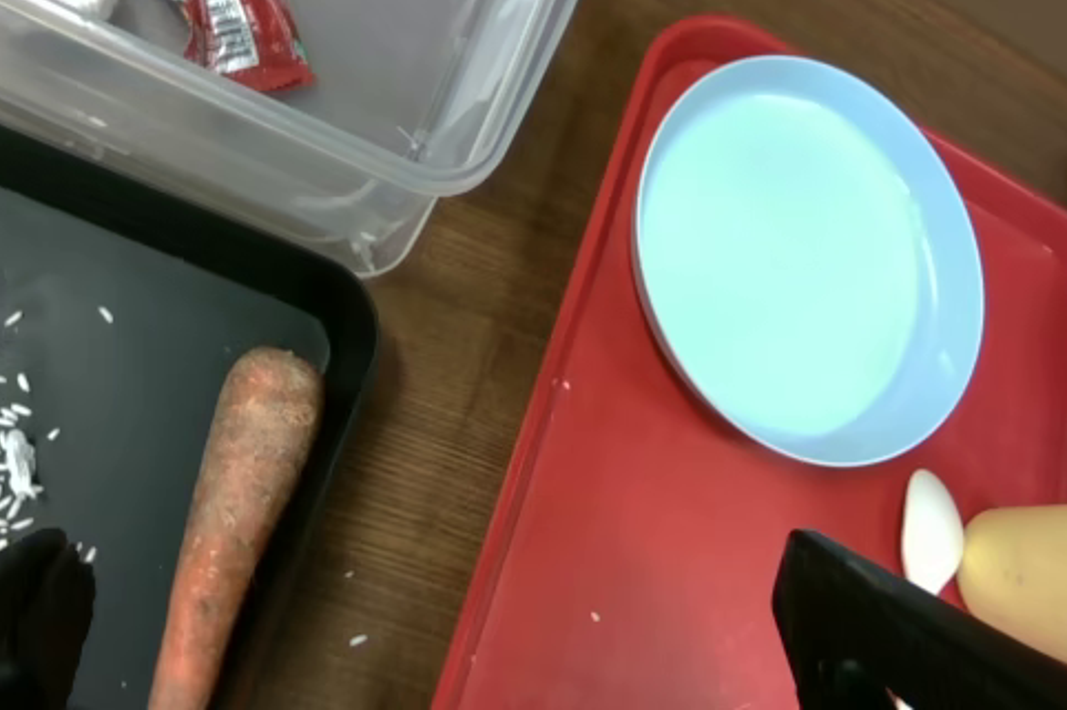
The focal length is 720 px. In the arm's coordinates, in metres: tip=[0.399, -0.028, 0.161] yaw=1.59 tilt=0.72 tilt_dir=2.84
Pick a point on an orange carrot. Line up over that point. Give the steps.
Orange carrot: at (237, 512)
Spot straight below the gripper: (301, 509)
Offset right in the image ≈ -0.021 m
Offset up in the image ≈ 0.000 m
Image right, in the arm's axes = (cos(yaw), sin(yaw)) = (cos(1.59), sin(1.59)) = (-0.019, 1.000)
Image up, in the arm's axes = (-sin(yaw), cos(yaw)) = (-1.000, -0.019)
Move = offset right · image right + offset up · image up = -0.021 · (-0.019, 1.000) + 0.000 · (-1.000, -0.019) = (0.000, -0.021) m
Goal = tip + move = (0.399, -0.028) + (0.000, -0.021) = (0.399, -0.049) m
Distance to move = √(0.000² + (-0.021)²) = 0.021 m
Lined up to begin with (within 0.02 m)? 0.021 ≥ 0.02, so no
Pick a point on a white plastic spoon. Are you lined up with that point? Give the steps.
White plastic spoon: at (930, 523)
Spot straight below the gripper: (301, 509)
Offset right in the image ≈ 0.283 m
Offset up in the image ≈ -0.006 m
Image right, in the arm's axes = (cos(yaw), sin(yaw)) = (cos(1.59), sin(1.59)) = (-0.019, 1.000)
Image up, in the arm's axes = (-sin(yaw), cos(yaw)) = (-1.000, -0.019)
Move = offset right · image right + offset up · image up = 0.283 · (-0.019, 1.000) + (-0.006) · (-1.000, -0.019) = (0.001, 0.283) m
Goal = tip + move = (0.399, -0.028) + (0.001, 0.283) = (0.400, 0.255) m
Distance to move = √(0.001² + 0.283²) = 0.283 m
Lined up (within 0.02 m)? 0.283 ≥ 0.02, so no
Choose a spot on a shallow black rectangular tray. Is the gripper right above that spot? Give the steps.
Shallow black rectangular tray: at (125, 290)
Spot straight below the gripper: (301, 509)
Offset right in the image ≈ -0.066 m
Offset up in the image ≈ 0.075 m
Image right, in the arm's axes = (cos(yaw), sin(yaw)) = (cos(1.59), sin(1.59)) = (-0.019, 1.000)
Image up, in the arm's axes = (-sin(yaw), cos(yaw)) = (-1.000, -0.019)
Move = offset right · image right + offset up · image up = -0.066 · (-0.019, 1.000) + 0.075 · (-1.000, -0.019) = (-0.074, -0.067) m
Goal = tip + move = (0.399, -0.028) + (-0.074, -0.067) = (0.325, -0.095) m
Distance to move = √((-0.074)² + (-0.067)²) = 0.100 m
Lined up (within 0.02 m)? 0.100 ≥ 0.02, so no
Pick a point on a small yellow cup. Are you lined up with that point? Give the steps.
Small yellow cup: at (1052, 580)
Spot straight below the gripper: (301, 509)
Offset right in the image ≈ 0.298 m
Offset up in the image ≈ -0.027 m
Image right, in the arm's axes = (cos(yaw), sin(yaw)) = (cos(1.59), sin(1.59)) = (-0.019, 1.000)
Image up, in the arm's axes = (-sin(yaw), cos(yaw)) = (-1.000, -0.019)
Move = offset right · image right + offset up · image up = 0.298 · (-0.019, 1.000) + (-0.027) · (-1.000, -0.019) = (0.021, 0.299) m
Goal = tip + move = (0.399, -0.028) + (0.021, 0.299) = (0.420, 0.271) m
Distance to move = √(0.021² + 0.299²) = 0.300 m
Lined up (within 0.02 m)? 0.300 ≥ 0.02, so no
